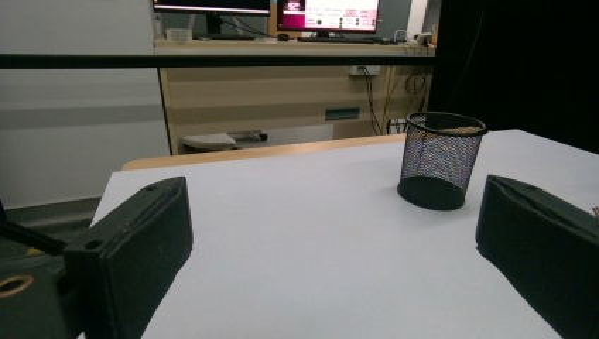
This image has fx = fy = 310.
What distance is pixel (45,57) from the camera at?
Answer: 0.92m
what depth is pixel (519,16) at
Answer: 1.33m
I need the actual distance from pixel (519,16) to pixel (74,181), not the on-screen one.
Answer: 2.09m
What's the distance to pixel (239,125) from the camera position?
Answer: 1.55m
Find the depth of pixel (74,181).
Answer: 1.35m
